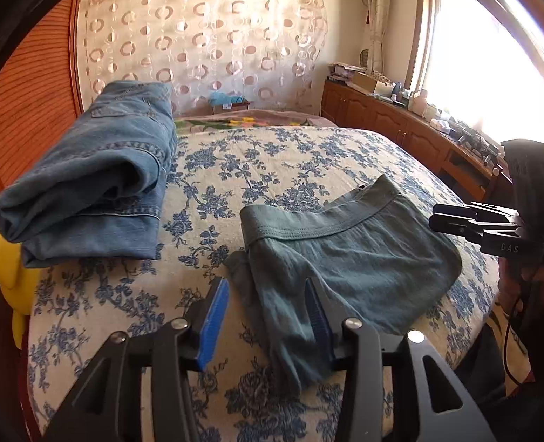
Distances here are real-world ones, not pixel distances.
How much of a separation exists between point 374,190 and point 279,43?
6.759 feet

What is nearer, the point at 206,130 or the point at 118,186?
the point at 118,186

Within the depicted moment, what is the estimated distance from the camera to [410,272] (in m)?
0.163

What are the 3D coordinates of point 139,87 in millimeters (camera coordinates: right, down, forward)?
(-191, -197, 225)

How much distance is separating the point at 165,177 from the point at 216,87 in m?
1.912

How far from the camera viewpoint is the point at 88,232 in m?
0.127

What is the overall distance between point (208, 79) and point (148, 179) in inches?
78.12

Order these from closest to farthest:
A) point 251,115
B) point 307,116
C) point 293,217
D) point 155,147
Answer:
point 155,147 < point 293,217 < point 251,115 < point 307,116

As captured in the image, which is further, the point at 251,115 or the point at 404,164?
the point at 251,115

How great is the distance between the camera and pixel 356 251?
17.3 centimetres

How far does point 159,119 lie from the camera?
18.8 cm

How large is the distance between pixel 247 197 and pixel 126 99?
0.201m

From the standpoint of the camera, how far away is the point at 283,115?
1327mm

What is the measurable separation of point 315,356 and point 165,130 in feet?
0.754

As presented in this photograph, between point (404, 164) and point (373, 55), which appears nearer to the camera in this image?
point (404, 164)

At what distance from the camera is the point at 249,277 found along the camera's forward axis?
0.159m

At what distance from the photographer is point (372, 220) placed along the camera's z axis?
200 mm

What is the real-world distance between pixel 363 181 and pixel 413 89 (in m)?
1.998

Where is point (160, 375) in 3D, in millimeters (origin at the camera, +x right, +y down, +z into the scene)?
(-33, 46, 46)

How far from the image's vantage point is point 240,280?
0.160 meters

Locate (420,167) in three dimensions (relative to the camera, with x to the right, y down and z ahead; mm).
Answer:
(336, -124, 393)

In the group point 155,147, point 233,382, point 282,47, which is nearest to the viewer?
point 233,382

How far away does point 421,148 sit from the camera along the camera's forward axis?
45.26 inches
